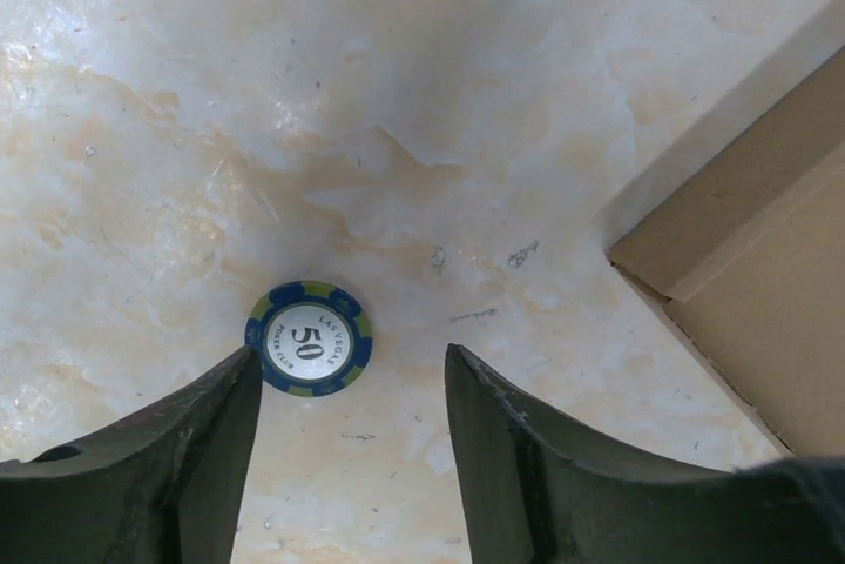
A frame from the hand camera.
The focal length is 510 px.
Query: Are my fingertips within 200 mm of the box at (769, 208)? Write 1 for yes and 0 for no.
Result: 1
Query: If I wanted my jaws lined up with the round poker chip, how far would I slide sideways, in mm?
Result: Left by 14 mm
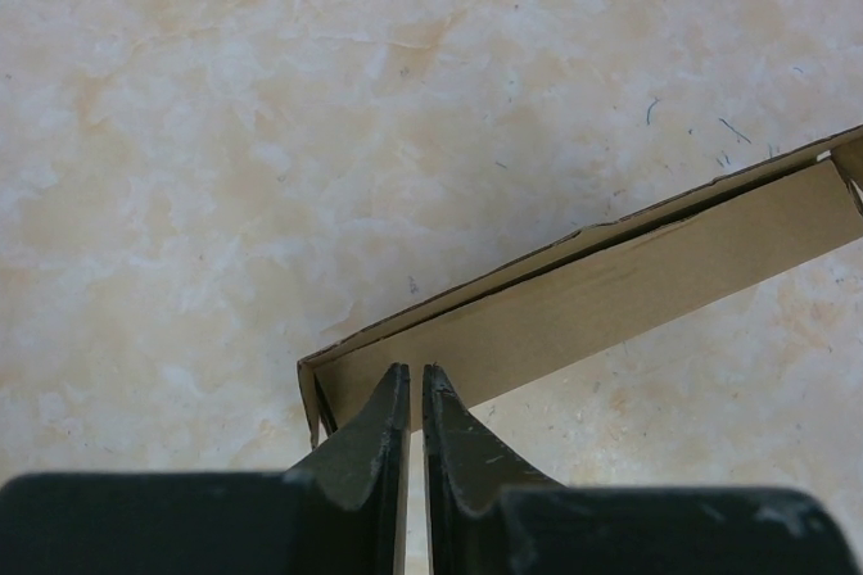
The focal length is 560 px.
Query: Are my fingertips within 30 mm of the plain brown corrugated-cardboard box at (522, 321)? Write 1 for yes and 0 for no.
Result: 0
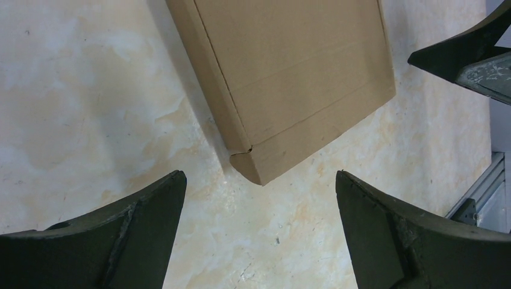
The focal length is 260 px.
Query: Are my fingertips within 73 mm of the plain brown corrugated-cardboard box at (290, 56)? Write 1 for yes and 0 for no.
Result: 0
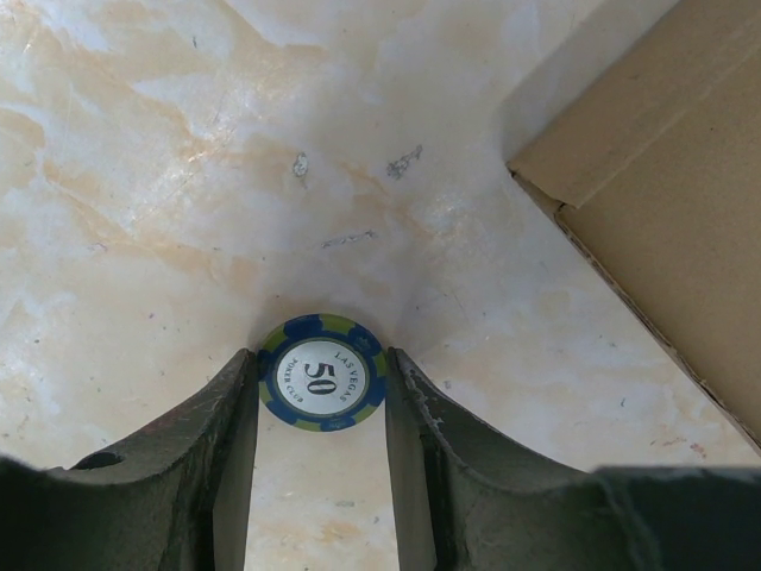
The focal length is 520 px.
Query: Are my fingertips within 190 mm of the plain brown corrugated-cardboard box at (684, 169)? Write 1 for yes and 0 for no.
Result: 1
